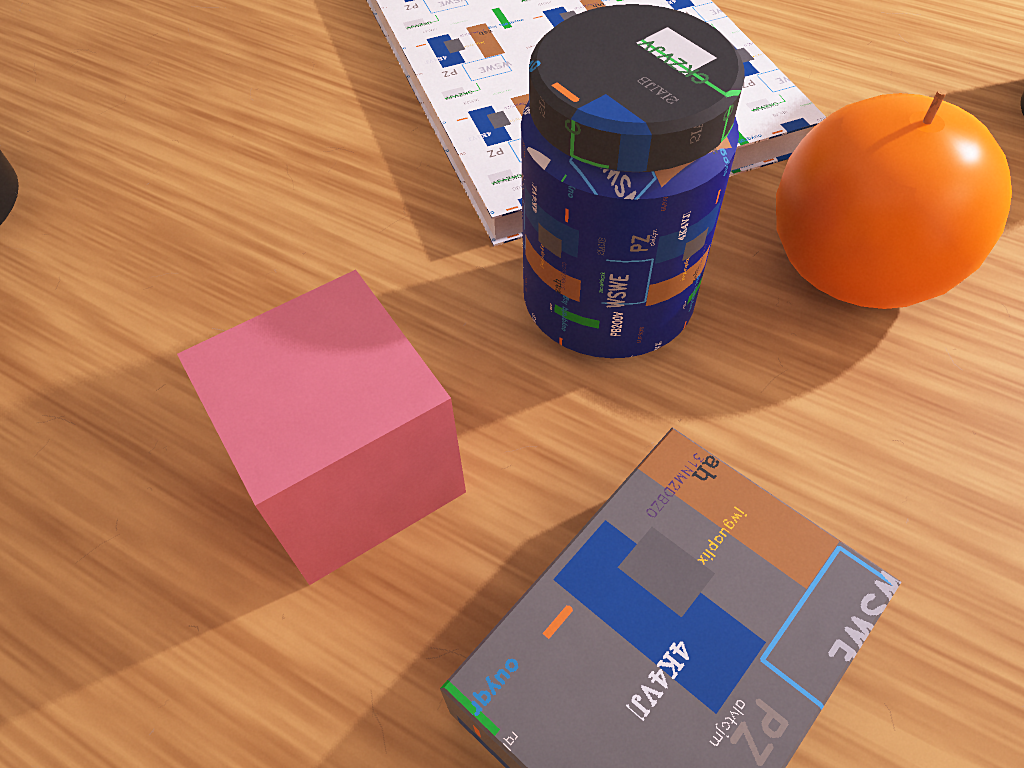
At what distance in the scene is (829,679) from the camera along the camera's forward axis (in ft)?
0.578

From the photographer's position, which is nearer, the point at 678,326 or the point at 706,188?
the point at 706,188

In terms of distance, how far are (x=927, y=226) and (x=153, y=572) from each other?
0.805ft

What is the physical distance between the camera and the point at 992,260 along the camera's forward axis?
284 millimetres

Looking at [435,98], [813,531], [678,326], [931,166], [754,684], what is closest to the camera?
[754,684]

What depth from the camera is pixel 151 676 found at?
208 millimetres

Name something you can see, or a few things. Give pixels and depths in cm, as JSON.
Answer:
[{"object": "block", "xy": [330, 422], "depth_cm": 19.0}, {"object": "box", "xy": [673, 630], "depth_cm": 18.3}]

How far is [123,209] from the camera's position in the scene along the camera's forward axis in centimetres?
31.0

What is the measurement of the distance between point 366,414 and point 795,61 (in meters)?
0.280

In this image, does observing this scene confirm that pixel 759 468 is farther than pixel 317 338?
Yes

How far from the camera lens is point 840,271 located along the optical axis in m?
0.244

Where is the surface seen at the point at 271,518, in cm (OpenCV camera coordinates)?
(-5.7, 3.2, 18.6)

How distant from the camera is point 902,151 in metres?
0.226

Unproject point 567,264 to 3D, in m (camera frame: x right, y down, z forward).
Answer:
(0.016, -0.035, 0.227)

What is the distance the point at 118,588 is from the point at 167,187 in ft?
0.559

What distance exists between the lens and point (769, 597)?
0.614ft

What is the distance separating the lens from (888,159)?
0.227 metres

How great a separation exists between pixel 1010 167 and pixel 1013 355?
0.324 ft
